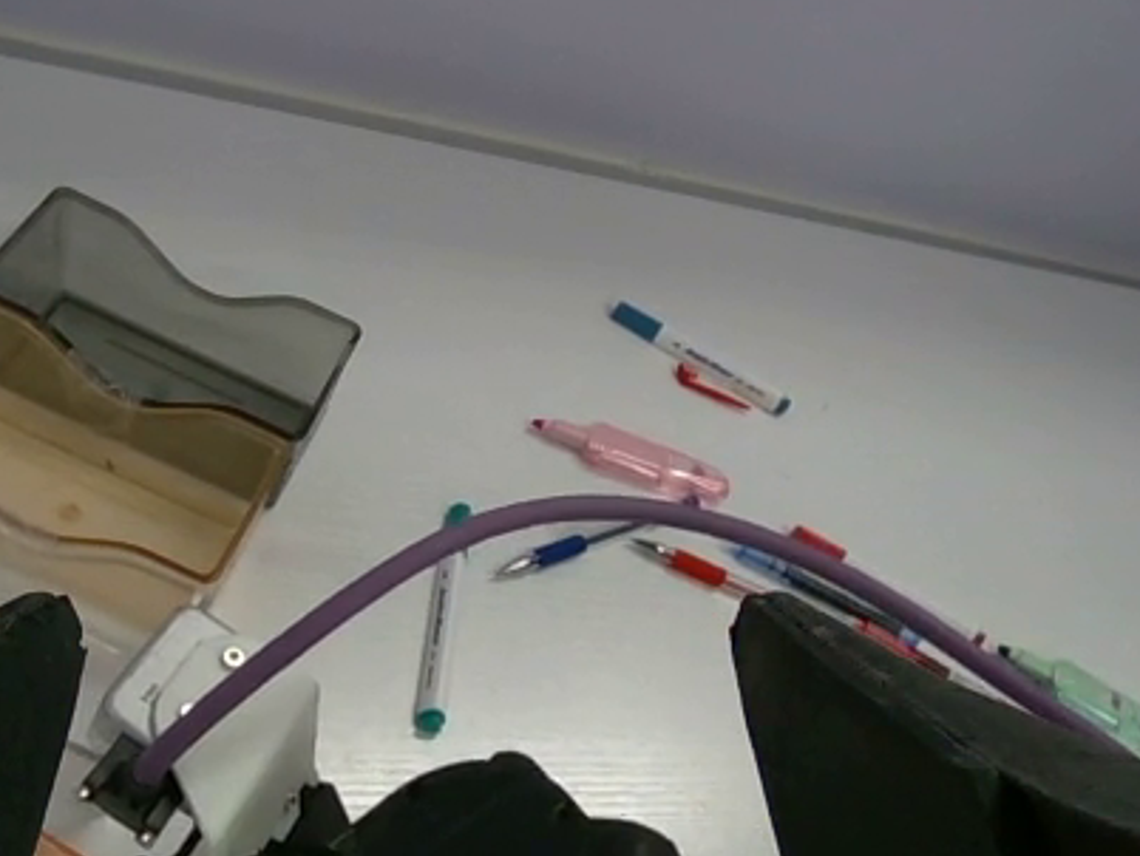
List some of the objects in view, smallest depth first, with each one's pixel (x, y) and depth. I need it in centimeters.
teal marker: [429, 695], 49.1 cm
blue pen: [565, 548], 56.0 cm
red pen: [690, 565], 58.0 cm
pink highlighter: [613, 452], 61.1 cm

